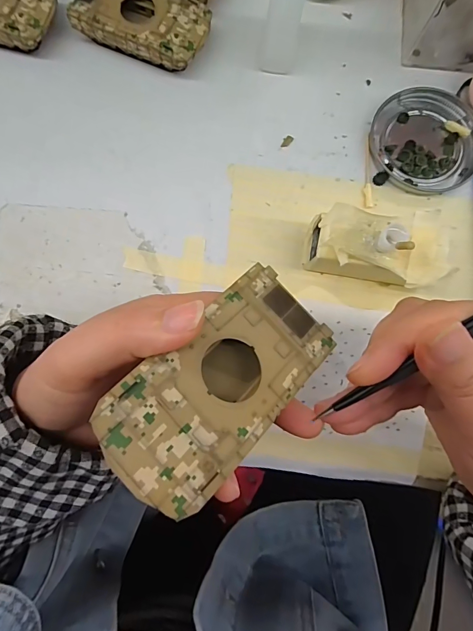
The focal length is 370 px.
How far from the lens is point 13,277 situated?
246 mm

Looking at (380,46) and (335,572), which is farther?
(335,572)

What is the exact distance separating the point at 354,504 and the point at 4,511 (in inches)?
12.22

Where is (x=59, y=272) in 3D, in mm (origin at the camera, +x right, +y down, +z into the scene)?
(-123, -30, 249)

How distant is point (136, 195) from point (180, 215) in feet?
0.12

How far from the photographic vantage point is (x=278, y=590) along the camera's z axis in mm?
301

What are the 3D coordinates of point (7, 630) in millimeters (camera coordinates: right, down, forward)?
(-110, 151, 181)

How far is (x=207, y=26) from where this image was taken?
0.25 meters

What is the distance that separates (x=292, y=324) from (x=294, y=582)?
27.2 cm

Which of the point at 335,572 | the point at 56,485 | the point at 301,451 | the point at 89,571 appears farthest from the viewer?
the point at 335,572

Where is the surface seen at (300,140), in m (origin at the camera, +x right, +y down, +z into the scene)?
(0.047, -0.129, 0.267)

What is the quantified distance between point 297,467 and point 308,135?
233mm

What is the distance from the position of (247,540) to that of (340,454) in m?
0.17

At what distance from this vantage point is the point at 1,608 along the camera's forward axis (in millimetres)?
187

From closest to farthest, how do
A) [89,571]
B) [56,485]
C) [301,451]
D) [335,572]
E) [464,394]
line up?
[464,394], [56,485], [301,451], [89,571], [335,572]

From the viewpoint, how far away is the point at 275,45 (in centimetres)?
24.8

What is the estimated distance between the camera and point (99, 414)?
125 mm

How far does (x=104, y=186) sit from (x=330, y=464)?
24.6 cm

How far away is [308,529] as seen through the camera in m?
0.38

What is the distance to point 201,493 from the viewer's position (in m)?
0.13

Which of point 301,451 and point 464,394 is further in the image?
point 301,451

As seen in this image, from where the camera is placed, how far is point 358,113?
0.27 m

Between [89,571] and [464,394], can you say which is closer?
[464,394]
